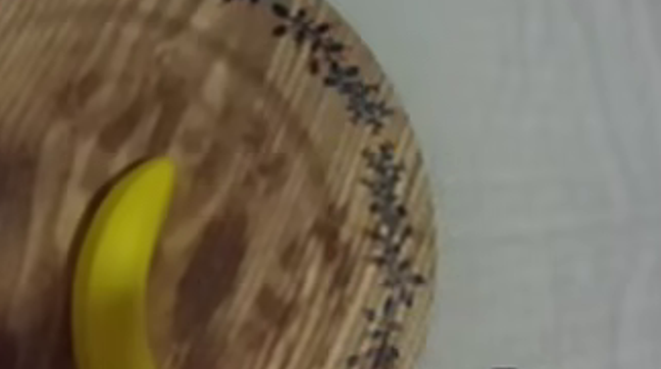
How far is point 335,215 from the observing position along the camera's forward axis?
407 mm

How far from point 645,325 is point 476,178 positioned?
0.16 m

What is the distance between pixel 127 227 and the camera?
0.36 m

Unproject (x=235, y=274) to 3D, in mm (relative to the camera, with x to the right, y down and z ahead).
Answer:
(-47, 45, 390)

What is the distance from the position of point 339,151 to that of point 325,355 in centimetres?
10.5

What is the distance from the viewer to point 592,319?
18.16 inches

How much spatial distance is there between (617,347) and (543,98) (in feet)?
0.53

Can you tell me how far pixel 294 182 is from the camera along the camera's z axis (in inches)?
16.05

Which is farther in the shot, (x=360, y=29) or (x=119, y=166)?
(x=360, y=29)

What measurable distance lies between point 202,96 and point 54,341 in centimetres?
14.6

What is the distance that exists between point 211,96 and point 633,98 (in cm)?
27.9

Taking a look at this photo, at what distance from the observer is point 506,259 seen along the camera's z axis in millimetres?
444

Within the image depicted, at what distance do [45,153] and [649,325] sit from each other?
0.38m

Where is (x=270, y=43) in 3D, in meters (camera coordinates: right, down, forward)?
(-0.031, -0.075, 0.414)

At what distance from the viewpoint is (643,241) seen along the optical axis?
484mm

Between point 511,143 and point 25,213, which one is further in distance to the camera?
point 511,143

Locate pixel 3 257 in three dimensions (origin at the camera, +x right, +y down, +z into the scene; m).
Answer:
(-0.158, 0.037, 0.359)

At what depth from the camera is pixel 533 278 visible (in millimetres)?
450

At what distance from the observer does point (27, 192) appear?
0.37 meters

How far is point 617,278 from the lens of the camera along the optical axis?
1.549ft
